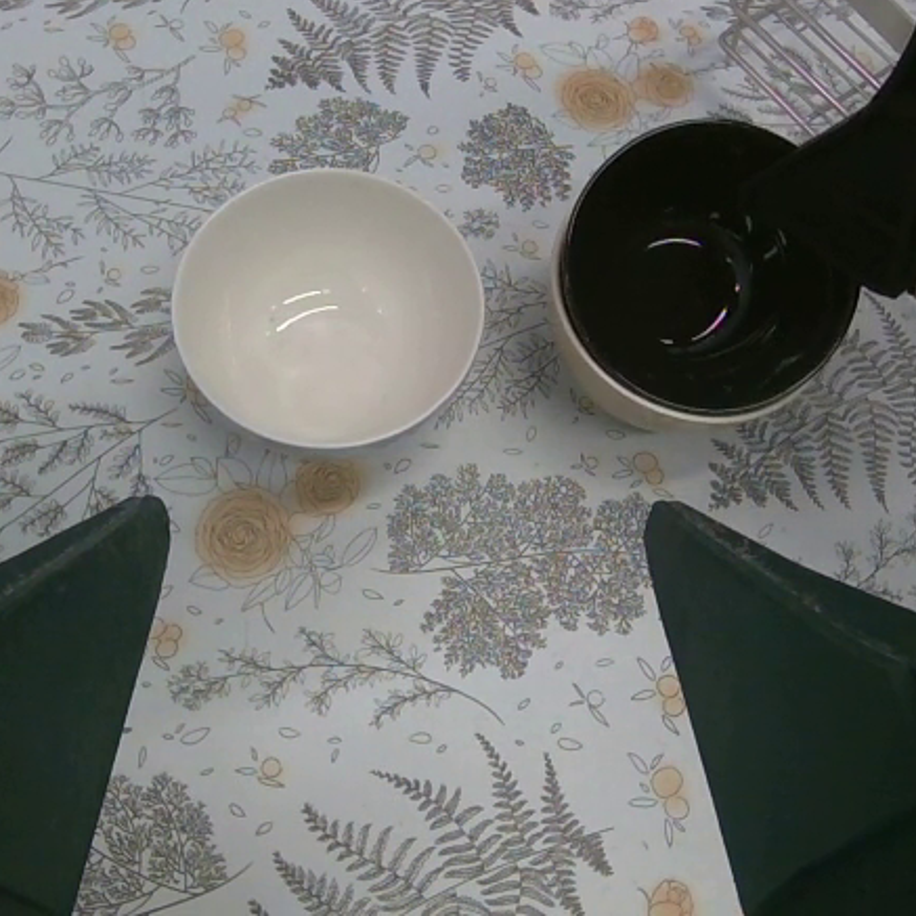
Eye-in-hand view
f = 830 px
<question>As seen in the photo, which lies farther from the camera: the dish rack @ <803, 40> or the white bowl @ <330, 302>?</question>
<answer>dish rack</answer>
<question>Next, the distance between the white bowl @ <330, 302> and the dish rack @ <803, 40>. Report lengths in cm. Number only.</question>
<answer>31.7</answer>
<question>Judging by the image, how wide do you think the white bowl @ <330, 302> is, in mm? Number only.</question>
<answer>117</answer>
